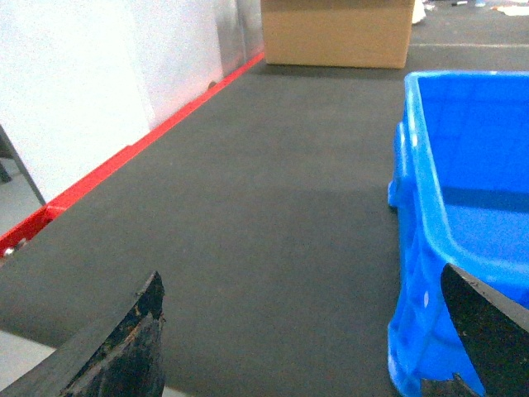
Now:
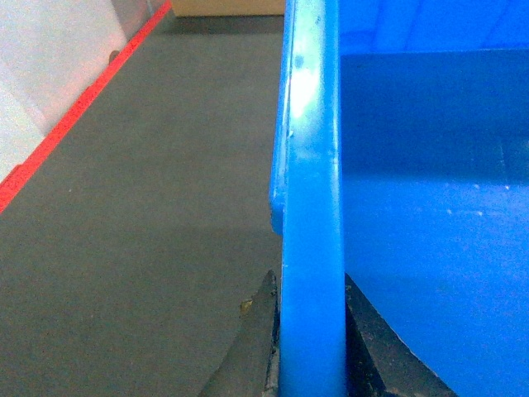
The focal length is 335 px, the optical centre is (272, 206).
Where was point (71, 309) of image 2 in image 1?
[168, 240]
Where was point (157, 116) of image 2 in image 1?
[249, 123]
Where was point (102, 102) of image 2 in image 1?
[202, 112]
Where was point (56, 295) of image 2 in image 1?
[155, 229]
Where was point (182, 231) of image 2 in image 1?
[271, 197]
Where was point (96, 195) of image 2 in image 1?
[193, 168]
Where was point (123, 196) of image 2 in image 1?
[218, 170]
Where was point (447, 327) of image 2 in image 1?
out of view
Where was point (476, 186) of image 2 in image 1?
out of view
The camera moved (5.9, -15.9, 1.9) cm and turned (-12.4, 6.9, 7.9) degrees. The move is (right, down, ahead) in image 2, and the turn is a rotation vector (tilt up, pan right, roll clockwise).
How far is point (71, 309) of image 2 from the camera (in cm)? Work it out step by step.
In image 1: (168, 240)
Lens distortion: small
With the camera's turn undone = (168, 240) rotated by (12.4, -6.9, -7.9) degrees = (123, 185)
Parallax in y = 185 - 309 = -124 px
Pixels from centre = 185 - 206 = -21 px
Depth = (focal length * move down - pixels from centre * move ahead) / parallax = (335 * (-15.9) - (-21) * 1.9) / (-124) = (-5326.5 - (-39.9)) / (-124) = -5286.6 / (-124) = 42.6 cm
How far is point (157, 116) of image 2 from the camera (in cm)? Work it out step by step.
In image 1: (249, 123)
Lens distortion: small
With the camera's turn undone = (249, 123) rotated by (12.4, -6.9, -7.9) degrees = (186, 46)
Parallax in y = 46 - 116 = -70 px
Pixels from centre = 46 - 206 = -160 px
Depth = (focal length * move down - pixels from centre * move ahead) / parallax = (335 * (-15.9) - (-160) * 1.9) / (-70) = (-5326.5 - (-304)) / (-70) = -5022.5 / (-70) = 71.8 cm
